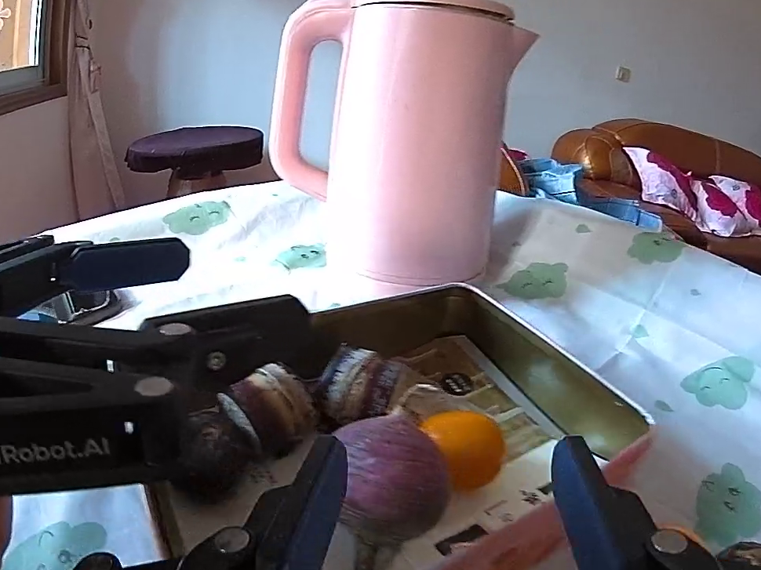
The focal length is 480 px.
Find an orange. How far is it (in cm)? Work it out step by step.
Pixel: (465, 449)
Endpoints: (450, 410), (489, 482)
Span in the image = √((489 - 450)² + (482 - 410)²) = 82 px
Physical span ≈ 3.6 cm
Distance = focal length · physical span / span in the image = 480 · 3.6 / 82 = 21.1 cm
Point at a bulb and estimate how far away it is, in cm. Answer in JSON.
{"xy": [395, 488], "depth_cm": 15.4}
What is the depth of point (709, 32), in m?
2.473
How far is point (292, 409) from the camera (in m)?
0.201
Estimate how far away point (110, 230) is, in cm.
35.1
